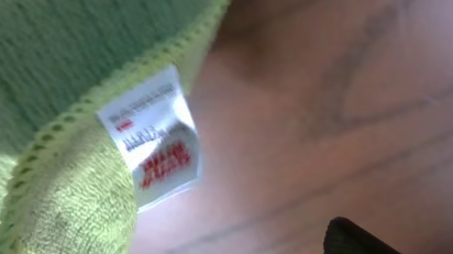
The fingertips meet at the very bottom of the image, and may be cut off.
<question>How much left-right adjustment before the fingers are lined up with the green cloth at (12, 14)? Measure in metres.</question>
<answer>left 0.046 m</answer>
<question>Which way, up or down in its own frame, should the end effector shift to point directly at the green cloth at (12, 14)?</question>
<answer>up</answer>
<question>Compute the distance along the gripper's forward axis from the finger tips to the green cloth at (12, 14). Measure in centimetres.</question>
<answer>2.4 cm</answer>
